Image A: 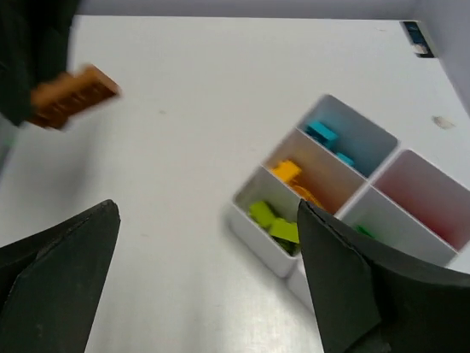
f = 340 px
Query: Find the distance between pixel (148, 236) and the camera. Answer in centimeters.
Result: roughly 40.6 centimetres
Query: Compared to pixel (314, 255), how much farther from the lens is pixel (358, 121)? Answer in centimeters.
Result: roughly 22.6 centimetres
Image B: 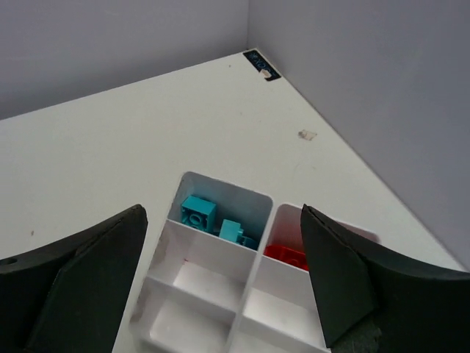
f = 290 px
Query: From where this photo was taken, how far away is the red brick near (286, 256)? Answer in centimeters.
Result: roughly 31.0 centimetres
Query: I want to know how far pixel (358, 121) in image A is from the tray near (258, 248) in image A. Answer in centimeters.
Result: roughly 17.5 centimetres
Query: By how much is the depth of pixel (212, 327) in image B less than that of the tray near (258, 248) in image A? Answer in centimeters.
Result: 5.9 centimetres
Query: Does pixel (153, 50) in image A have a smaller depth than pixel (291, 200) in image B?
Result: no
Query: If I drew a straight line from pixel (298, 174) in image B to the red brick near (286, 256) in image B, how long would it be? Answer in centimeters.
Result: roughly 17.2 centimetres
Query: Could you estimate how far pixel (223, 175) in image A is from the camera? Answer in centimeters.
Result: roughly 46.0 centimetres
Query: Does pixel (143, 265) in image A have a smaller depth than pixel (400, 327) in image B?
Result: no
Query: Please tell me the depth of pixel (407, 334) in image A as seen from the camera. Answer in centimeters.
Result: roughly 6.8 centimetres
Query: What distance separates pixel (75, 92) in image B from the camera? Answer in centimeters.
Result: roughly 55.9 centimetres
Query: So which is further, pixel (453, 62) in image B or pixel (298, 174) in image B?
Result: pixel (298, 174) in image B
